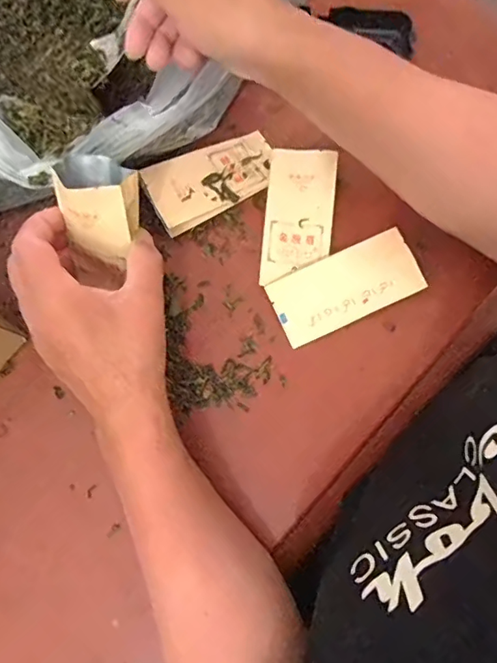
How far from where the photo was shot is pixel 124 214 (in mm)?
314

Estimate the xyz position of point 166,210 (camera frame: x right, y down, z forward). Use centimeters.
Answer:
(-6.3, -9.3, 39.4)

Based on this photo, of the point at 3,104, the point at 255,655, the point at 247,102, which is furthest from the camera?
the point at 247,102

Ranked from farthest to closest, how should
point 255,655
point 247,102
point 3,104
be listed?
1. point 247,102
2. point 3,104
3. point 255,655

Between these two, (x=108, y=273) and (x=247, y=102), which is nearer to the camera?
(x=108, y=273)

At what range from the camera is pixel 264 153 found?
41.7cm

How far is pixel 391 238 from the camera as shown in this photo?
1.237 feet

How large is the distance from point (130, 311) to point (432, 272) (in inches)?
8.67

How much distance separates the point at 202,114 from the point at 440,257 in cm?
20.5

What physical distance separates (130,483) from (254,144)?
0.918 ft

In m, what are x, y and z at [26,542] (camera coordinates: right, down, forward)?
(-0.158, 0.150, 0.367)

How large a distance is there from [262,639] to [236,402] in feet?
0.50

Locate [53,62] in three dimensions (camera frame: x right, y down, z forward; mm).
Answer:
(-137, -189, 364)

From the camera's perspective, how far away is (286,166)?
0.40 m

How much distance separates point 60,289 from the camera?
302mm

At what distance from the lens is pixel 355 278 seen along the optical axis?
37.9cm

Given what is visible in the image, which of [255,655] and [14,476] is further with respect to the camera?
[14,476]

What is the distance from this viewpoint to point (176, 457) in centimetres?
31.2

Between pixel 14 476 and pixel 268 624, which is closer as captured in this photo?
pixel 268 624

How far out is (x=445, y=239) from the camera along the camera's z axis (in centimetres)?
37.2

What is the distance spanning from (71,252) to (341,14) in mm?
298

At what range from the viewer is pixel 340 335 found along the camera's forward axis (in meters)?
0.38

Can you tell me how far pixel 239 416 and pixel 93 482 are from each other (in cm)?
11.6
